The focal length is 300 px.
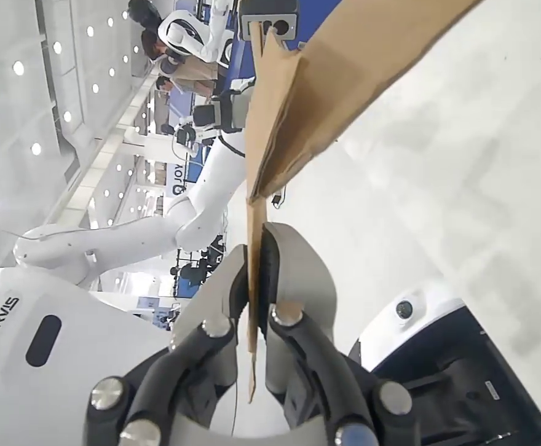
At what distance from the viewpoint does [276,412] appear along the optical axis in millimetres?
413

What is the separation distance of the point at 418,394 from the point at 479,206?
25.80 inches

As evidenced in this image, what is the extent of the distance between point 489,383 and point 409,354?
0.570ft

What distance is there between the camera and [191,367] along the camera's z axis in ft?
0.238

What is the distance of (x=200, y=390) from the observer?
0.249 ft

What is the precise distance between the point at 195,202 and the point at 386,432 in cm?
61.0

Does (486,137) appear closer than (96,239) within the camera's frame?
Yes

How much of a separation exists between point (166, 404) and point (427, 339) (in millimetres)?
824

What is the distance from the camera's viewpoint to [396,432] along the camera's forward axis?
64 millimetres

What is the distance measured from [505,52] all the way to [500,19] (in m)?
0.039

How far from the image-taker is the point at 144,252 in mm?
628

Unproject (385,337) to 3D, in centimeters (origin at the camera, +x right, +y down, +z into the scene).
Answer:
(32.4, 31.7, 81.4)

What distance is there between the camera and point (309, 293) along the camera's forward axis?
0.324 ft

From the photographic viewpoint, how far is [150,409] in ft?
0.196

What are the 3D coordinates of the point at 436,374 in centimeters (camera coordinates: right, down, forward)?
(42.6, 38.4, 74.3)

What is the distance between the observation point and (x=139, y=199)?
19.835 ft

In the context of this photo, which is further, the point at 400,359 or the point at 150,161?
the point at 150,161

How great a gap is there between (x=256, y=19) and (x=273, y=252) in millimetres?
326

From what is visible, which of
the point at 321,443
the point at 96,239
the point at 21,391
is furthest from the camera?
the point at 96,239

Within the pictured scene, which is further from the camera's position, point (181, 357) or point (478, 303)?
point (478, 303)

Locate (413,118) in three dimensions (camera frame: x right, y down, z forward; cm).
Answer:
(18.8, -13.3, 40.7)

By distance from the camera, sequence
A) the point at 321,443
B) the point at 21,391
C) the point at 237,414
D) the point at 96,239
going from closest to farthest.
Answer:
the point at 321,443, the point at 21,391, the point at 237,414, the point at 96,239

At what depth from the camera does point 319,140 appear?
86 mm
